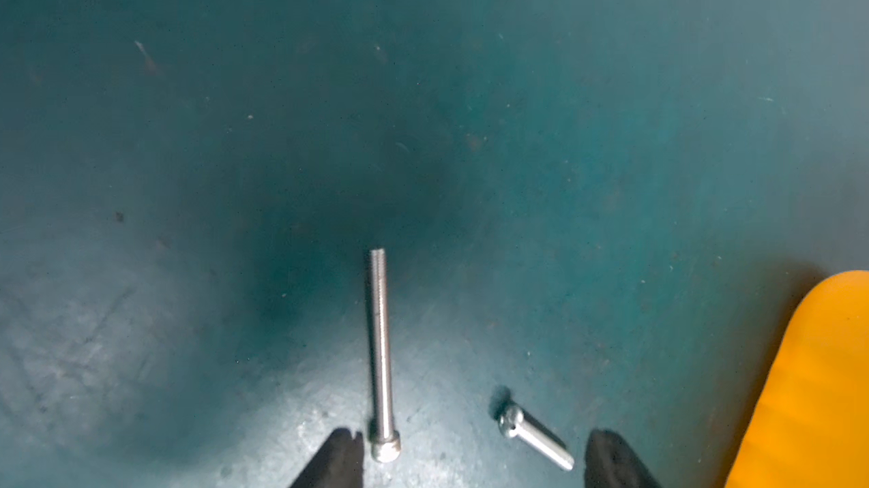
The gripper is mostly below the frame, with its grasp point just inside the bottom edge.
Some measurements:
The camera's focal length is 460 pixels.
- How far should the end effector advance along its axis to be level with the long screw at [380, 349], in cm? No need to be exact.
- Depth-wise, along the approach, the long screw at [380, 349] lies in front of the fingers by 3 centimeters.
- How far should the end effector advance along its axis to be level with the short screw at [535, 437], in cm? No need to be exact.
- Depth-wise, along the approach, the short screw at [535, 437] lies in front of the fingers by 4 centimeters.
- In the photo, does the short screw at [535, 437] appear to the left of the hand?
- nope
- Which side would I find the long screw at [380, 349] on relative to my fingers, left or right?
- In this image, the long screw at [380, 349] sits on the gripper's left.
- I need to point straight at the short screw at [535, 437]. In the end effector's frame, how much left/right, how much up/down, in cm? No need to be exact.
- The alignment correction needed for the short screw at [535, 437] in the gripper's frame is 2 centimeters to the right and 4 centimeters down.
